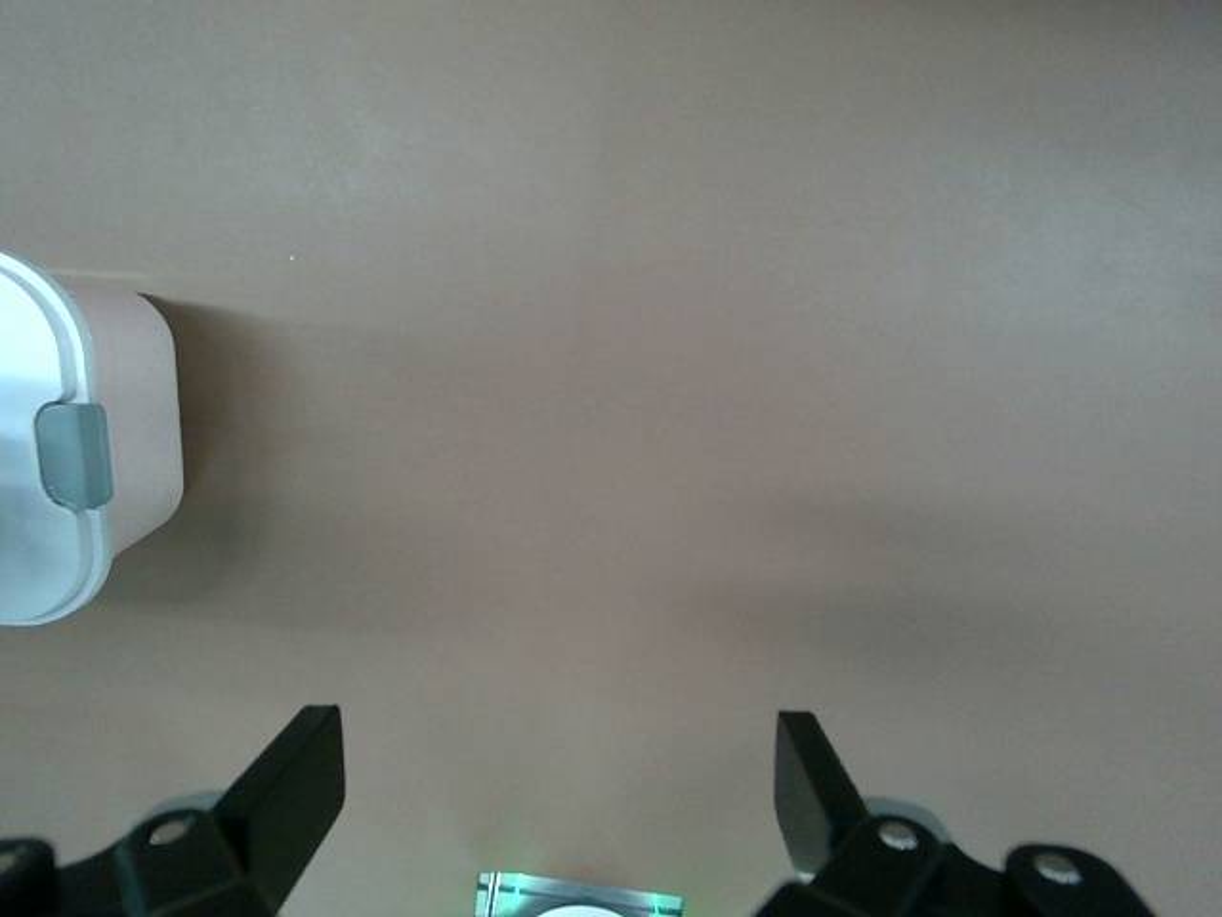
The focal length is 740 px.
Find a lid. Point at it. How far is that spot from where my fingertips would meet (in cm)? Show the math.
Where the fingertips would meet: at (566, 730), depth ≈ 16.4 cm
Lid: at (58, 488), depth ≈ 43.7 cm
Forward = object depth - fingertip depth = 43.7 - 16.4 = 27.3 cm
Right of the fingertips ≈ -32.2 cm
Down from the fingertips ≈ -4.4 cm
Distance = sqrt(forward^2 + right^2 + down^2) = sqrt(27.3^2 + (-32.2)^2 + (-4.4)^2) = 42.4 cm
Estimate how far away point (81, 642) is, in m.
0.64
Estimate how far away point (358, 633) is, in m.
0.64
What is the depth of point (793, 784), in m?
0.13
